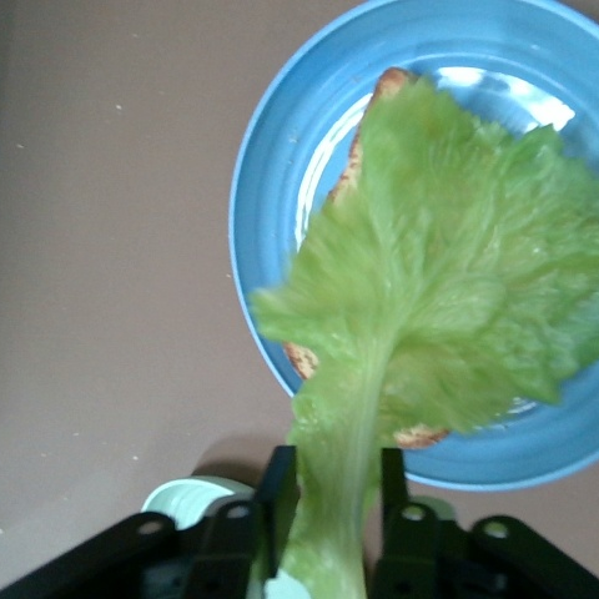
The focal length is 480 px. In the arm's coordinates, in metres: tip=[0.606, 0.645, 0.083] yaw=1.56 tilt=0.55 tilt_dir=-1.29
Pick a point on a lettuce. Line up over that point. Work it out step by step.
Lettuce: pixel (461, 281)
Spot straight below the gripper: (439, 380)
Gap right in the image ≈ 0.029 m
Gap up in the image ≈ 0.065 m
Image right, in the arm's axes = (cos(yaw), sin(yaw)) = (cos(1.56), sin(1.56)) = (0.011, 1.000)
Image up, in the arm's axes = (-sin(yaw), cos(yaw)) = (-1.000, 0.011)
Move = gap right * image right + gap up * image up = 0.029 * (0.011, 1.000) + 0.065 * (-1.000, 0.011) = (-0.065, 0.030) m
Goal = tip + move = (0.606, 0.645) + (-0.065, 0.030) = (0.541, 0.675) m
Distance to move = sqrt((-0.065)^2 + 0.030^2) = 0.072 m
Lined up before moving (within 0.02 m)? 0.072 >= 0.02, so no
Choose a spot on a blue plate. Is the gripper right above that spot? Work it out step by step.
Blue plate: pixel (527, 63)
Spot straight below the gripper: (439, 380)
Gap right in the image ≈ 0.036 m
Gap up in the image ≈ 0.138 m
Image right, in the arm's axes = (cos(yaw), sin(yaw)) = (cos(1.56), sin(1.56)) = (0.011, 1.000)
Image up, in the arm's axes = (-sin(yaw), cos(yaw)) = (-1.000, 0.011)
Move = gap right * image right + gap up * image up = 0.036 * (0.011, 1.000) + 0.138 * (-1.000, 0.011) = (-0.138, 0.038) m
Goal = tip + move = (0.606, 0.645) + (-0.138, 0.038) = (0.468, 0.683) m
Distance to move = sqrt((-0.138)^2 + 0.038^2) = 0.143 m
Lined up (within 0.02 m)? 0.143 >= 0.02, so no
